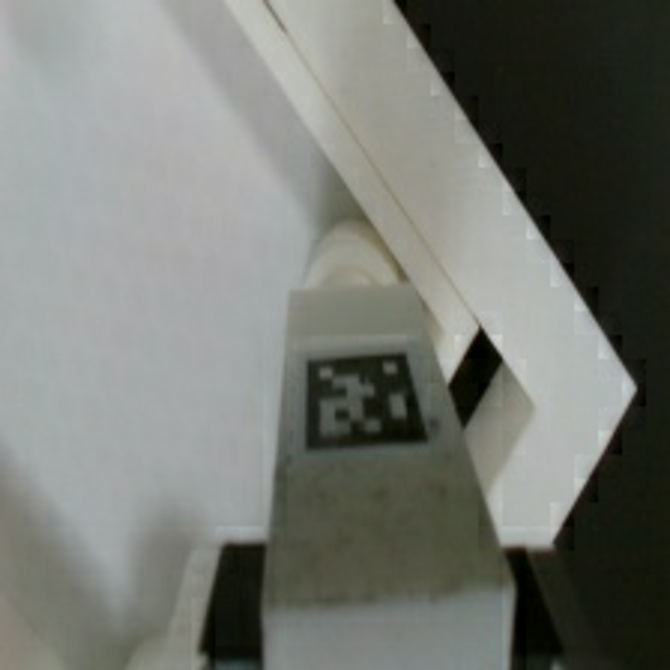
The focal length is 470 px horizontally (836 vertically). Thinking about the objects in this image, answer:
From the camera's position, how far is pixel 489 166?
125mm

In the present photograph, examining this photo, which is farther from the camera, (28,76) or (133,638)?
(133,638)

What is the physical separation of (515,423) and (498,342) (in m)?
0.015

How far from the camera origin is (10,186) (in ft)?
0.517

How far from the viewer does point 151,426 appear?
168 millimetres

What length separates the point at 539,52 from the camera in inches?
5.70

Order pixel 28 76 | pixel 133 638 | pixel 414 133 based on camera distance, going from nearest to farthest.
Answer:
pixel 414 133 → pixel 28 76 → pixel 133 638

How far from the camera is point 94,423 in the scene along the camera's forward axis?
16.9 centimetres

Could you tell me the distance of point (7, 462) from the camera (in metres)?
0.173

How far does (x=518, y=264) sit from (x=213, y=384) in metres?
0.101

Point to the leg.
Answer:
(366, 405)

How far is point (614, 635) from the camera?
0.172m

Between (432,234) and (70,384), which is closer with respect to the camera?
(432,234)

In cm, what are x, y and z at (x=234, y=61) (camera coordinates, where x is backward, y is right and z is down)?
(-14.9, -3.3, -4.7)

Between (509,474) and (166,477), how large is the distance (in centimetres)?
11.7

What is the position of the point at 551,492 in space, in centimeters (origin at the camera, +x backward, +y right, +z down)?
(-13.6, 6.1, 2.6)

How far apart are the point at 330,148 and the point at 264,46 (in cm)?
2.2

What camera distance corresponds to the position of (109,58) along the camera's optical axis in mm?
151
